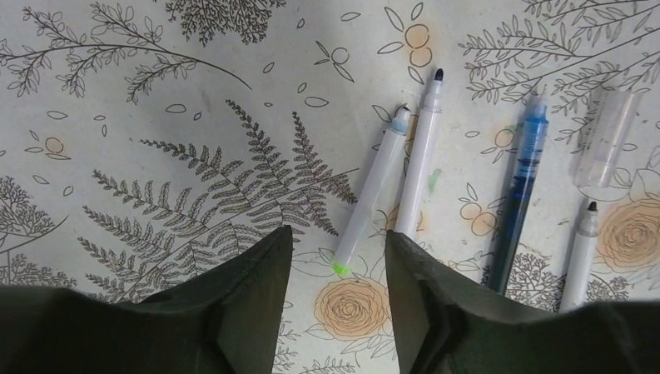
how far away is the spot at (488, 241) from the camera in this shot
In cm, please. 17.3 centimetres.
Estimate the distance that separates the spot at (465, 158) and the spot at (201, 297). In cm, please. 12.6 centimetres.
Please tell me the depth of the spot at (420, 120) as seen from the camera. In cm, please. 14.9 centimetres.
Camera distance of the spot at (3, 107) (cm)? 15.6 centimetres.
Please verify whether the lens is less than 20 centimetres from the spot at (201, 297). Yep.
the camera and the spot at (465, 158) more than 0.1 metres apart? Yep.
